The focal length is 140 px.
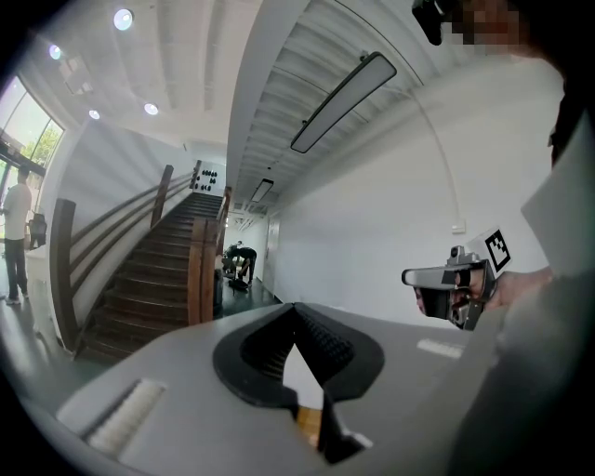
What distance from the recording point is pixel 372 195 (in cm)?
117.7

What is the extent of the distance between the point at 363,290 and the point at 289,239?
68.47 inches

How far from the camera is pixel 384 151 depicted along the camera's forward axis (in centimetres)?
106.1

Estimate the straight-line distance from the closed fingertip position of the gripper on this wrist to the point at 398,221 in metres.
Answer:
1.163

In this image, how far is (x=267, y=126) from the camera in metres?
1.454

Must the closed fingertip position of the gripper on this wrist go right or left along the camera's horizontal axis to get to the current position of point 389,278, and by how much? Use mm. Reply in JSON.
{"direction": "right", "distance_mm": 734}

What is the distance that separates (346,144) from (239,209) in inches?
151.11

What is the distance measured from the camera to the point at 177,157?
2470 millimetres

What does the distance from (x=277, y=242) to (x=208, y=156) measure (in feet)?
16.930

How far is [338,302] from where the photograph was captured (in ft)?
4.526

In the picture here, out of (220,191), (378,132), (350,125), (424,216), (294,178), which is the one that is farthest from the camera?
(220,191)

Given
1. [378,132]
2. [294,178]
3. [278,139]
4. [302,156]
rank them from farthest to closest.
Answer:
[294,178], [302,156], [278,139], [378,132]

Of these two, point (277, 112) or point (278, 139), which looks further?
point (278, 139)

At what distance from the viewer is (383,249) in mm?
1035

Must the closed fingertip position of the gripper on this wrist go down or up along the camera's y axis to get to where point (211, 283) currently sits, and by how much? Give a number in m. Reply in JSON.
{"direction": "down", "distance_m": 0.249}

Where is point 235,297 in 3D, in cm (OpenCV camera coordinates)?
(-124.0, 132.3, 270.0)

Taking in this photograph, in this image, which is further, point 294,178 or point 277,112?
point 294,178

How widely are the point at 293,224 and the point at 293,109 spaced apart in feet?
5.894

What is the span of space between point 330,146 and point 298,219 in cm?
126.2

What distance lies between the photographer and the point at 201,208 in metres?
3.217

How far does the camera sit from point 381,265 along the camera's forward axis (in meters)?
1.029

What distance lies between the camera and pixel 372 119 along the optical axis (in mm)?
1157

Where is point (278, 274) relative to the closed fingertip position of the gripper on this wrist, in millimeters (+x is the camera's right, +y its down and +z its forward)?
(-351, 791, 2834)

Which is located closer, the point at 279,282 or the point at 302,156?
the point at 302,156

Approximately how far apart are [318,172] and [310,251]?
3.978ft

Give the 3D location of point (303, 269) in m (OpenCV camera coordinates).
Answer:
(0.139, 0.511, 2.091)

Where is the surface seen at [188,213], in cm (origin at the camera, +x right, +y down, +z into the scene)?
(-248.5, -52.2, 281.6)
